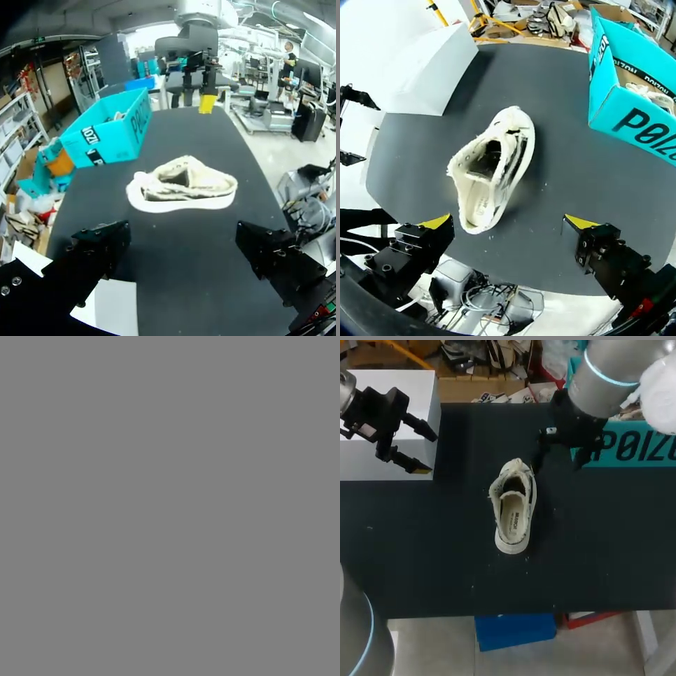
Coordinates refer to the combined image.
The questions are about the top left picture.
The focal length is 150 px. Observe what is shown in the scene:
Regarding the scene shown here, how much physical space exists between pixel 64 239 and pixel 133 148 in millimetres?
372

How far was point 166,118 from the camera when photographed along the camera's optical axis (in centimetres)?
71.0

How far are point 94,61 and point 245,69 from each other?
144.22 inches

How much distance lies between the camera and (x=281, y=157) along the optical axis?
1332mm

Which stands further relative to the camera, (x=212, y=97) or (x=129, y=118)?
(x=129, y=118)

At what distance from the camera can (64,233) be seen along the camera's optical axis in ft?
1.100

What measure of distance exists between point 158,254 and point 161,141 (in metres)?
0.409

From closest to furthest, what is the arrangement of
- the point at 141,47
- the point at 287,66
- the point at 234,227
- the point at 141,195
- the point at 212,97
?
the point at 212,97 → the point at 234,227 → the point at 141,195 → the point at 287,66 → the point at 141,47

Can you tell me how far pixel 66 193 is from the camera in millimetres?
452

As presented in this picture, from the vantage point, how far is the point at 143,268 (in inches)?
10.07

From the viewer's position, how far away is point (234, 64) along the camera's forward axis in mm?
3208

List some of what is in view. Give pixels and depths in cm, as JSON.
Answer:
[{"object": "shoebox", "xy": [112, 130], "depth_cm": 42.3}, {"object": "shoe", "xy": [182, 188], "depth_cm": 27.1}]

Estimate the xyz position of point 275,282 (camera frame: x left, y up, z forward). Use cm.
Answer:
(-4.8, -5.4, 3.9)

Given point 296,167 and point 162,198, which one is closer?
point 162,198

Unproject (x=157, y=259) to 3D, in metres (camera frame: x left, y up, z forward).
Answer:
(0.025, -0.190, 0.268)

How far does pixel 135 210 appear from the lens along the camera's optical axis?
0.364 metres

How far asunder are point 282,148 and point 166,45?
189.7 centimetres

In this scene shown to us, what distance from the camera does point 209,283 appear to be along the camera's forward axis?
21.2 centimetres
